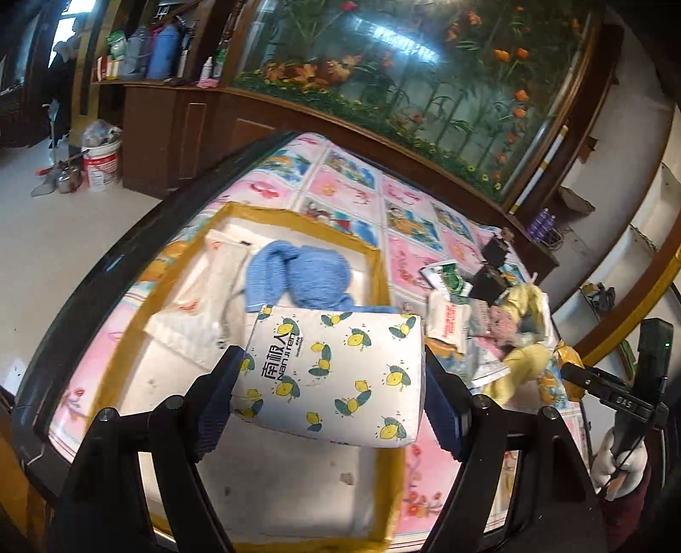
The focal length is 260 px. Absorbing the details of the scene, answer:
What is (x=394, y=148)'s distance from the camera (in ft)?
3.947

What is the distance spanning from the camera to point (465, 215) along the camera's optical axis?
742 mm

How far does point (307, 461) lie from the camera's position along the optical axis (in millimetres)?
152

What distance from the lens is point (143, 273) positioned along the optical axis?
20.4 centimetres

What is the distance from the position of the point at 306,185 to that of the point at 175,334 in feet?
1.126

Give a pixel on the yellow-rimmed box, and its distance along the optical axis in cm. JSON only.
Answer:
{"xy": [375, 264], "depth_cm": 29.1}

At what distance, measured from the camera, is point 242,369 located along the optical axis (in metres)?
0.100

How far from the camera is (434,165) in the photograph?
126.1cm

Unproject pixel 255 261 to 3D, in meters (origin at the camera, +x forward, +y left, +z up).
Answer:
(0.227, 0.064, 0.015)

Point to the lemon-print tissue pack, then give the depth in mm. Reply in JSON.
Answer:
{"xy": [336, 374], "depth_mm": 93}

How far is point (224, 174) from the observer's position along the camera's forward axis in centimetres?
37.0

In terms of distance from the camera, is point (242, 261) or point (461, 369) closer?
point (242, 261)

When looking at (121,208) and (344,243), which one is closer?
(344,243)

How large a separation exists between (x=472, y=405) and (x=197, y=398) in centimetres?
9.0

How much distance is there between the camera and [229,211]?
0.270m

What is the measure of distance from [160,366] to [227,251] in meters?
0.112

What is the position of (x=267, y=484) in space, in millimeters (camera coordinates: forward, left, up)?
(131, 40, -135)

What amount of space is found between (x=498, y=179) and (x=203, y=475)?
177.6 cm
